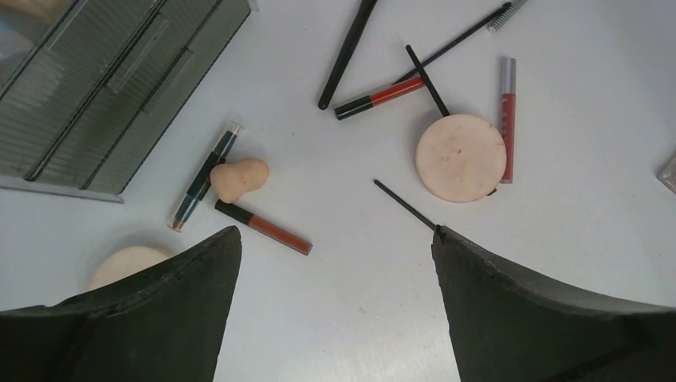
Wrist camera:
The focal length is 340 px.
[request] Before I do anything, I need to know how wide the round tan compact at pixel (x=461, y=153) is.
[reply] Just about 87 millimeters.
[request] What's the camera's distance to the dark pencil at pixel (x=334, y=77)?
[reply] It's roughly 354 millimeters from the lens.
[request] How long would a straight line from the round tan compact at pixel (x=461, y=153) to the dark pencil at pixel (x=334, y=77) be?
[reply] I'd say 149 millimeters.
